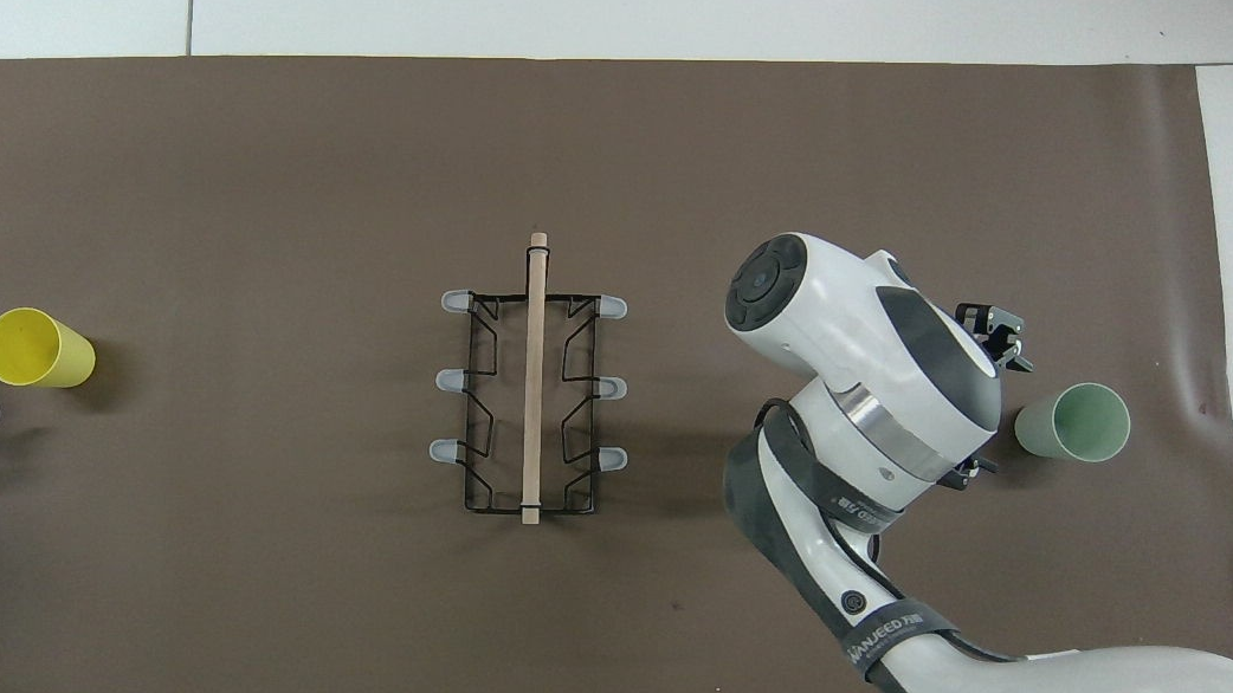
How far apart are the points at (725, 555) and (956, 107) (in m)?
0.56
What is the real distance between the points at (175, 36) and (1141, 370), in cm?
111.0
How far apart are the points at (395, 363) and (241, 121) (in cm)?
32.1
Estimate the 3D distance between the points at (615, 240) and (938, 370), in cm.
46.9
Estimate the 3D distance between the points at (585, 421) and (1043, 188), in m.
0.56
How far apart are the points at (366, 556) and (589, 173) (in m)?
0.48
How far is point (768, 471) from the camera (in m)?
0.51
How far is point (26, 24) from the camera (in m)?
0.91
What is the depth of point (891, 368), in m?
0.47
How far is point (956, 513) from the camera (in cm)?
84.4
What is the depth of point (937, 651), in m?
0.44
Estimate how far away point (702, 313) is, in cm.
87.1
